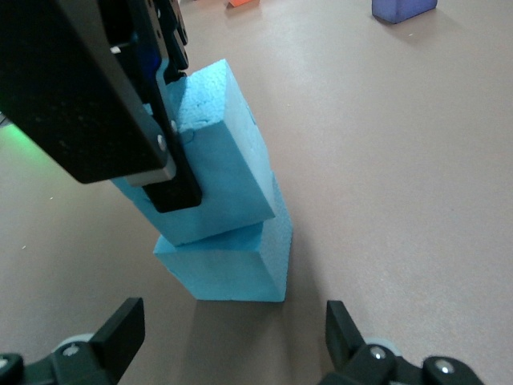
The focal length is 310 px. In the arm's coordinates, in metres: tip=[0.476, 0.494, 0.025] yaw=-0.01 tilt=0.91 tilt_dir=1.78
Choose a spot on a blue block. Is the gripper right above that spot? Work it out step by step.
Blue block: pixel (220, 156)
Going straight down, the gripper lands at: (238, 306)
Offset right in the picture ≈ 0.019 m (measured parallel to the ground, though from here the point appears left of the landing spot)
Offset up in the picture ≈ 0.027 m
Picture right, in the arm's axes = (cos(yaw), sin(yaw)) = (cos(-0.01), sin(-0.01)) = (1.000, -0.010)
Picture up, in the arm's axes = (-sin(yaw), cos(yaw)) = (0.010, 1.000)
Move = offset right · picture right + offset up · picture up = 0.019 · (1.000, -0.010) + 0.027 · (0.010, 1.000) = (0.019, 0.027) m
New position = tip + move = (0.476, 0.494) + (0.019, 0.027) = (0.495, 0.521) m
Distance to move = √(0.019² + 0.027²) = 0.033 m
Lined up (within 0.02 m)? 0.033 ≥ 0.02, so no
